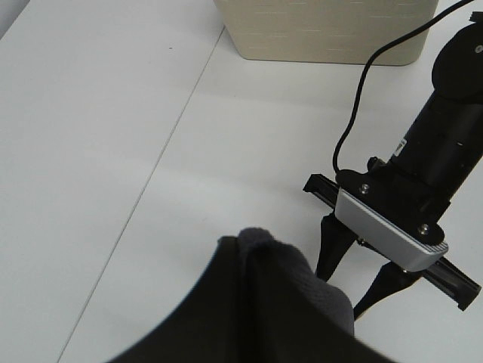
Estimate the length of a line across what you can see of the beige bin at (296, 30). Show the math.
True size ≈ 27.6 cm
Edges: (229, 31), (407, 31)
Apparent size = 407 - 229 = 178 px
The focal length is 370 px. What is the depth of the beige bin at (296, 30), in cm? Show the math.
Depth = focal length * true size / apparent size = 370 * 27.6 / 178 = 57.4 cm
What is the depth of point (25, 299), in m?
0.596
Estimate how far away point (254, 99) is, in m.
0.648
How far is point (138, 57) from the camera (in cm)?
77.9
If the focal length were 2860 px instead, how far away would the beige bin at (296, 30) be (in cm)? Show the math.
Depth = focal length * true size / apparent size = 2860 * 27.6 / 178 = 443.5 cm
